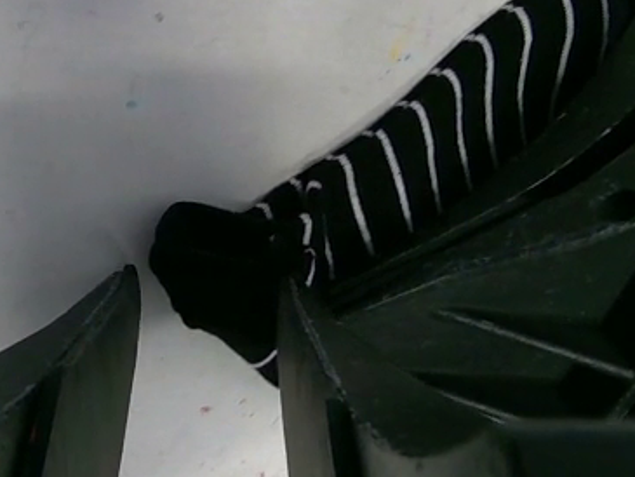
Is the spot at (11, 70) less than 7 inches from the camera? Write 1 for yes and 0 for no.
1
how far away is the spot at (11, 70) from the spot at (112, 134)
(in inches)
0.9
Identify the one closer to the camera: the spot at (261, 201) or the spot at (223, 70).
spot at (223, 70)
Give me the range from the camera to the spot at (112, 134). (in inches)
5.1
